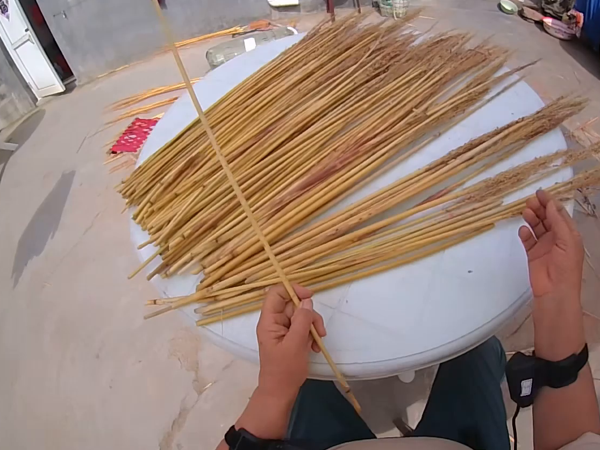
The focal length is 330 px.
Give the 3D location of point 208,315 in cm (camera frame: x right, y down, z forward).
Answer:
(-12.5, 12.3, 42.6)

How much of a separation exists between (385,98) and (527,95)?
343 millimetres

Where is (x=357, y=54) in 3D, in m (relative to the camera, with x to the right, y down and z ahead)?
(0.130, -0.393, 0.685)

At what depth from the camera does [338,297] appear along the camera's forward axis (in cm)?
41.3

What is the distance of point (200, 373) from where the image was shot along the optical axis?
1.070 m

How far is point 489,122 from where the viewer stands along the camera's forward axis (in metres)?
0.528

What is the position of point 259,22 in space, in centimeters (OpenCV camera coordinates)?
(-40.3, -186.6, 263.5)

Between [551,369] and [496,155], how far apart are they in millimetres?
355

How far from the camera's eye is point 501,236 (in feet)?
1.344

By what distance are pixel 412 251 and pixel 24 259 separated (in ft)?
7.217

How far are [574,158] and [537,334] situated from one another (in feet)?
1.209

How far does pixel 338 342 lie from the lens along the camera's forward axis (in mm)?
381

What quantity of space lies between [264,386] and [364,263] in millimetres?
199

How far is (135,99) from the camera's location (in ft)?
7.245

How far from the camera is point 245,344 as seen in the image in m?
0.398

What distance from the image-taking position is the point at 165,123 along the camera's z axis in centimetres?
68.1

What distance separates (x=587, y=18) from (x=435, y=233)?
3.391m

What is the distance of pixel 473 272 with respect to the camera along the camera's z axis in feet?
1.288
